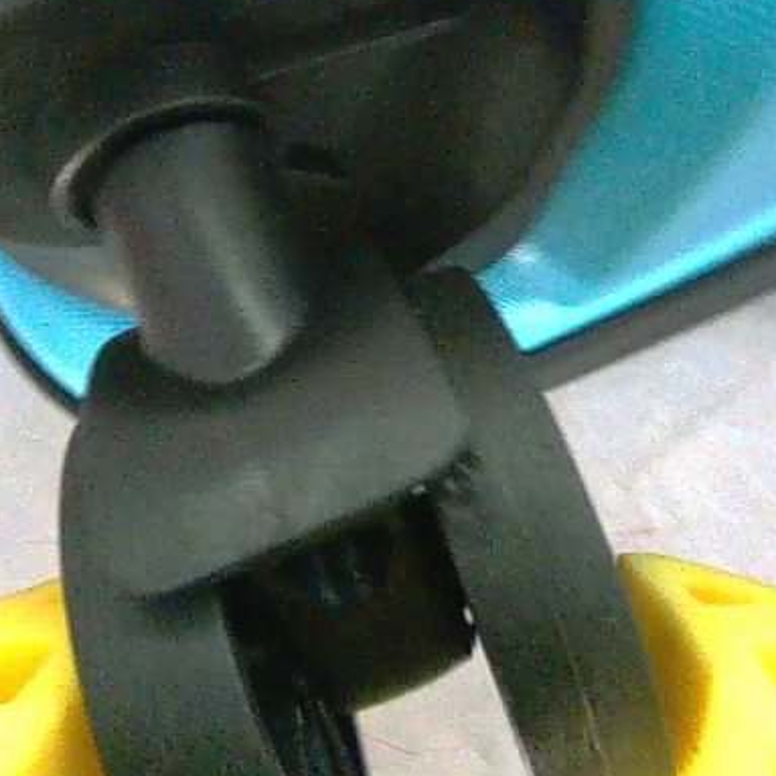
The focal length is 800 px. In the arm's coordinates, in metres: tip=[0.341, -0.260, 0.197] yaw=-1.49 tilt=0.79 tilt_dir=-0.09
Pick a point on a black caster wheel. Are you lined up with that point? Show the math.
Black caster wheel: pixel (365, 481)
Going straight down, the gripper lands at: (400, 599)
Offset right in the image ≈ -0.009 m
Offset up in the image ≈ 0.010 m
Image right, in the arm's axes = (cos(yaw), sin(yaw)) = (cos(-1.49), sin(-1.49)) = (0.081, -0.997)
Image up, in the arm's axes = (-sin(yaw), cos(yaw)) = (0.997, 0.081)
Move = offset right · image right + offset up · image up = -0.009 · (0.081, -0.997) + 0.010 · (0.997, 0.081) = (0.009, 0.010) m
New position = tip + move = (0.341, -0.260) + (0.009, 0.010) = (0.350, -0.250) m
Distance to move = √(0.009² + 0.010²) = 0.013 m
Lined up (within 0.02 m)? 0.013 < 0.02, so yes
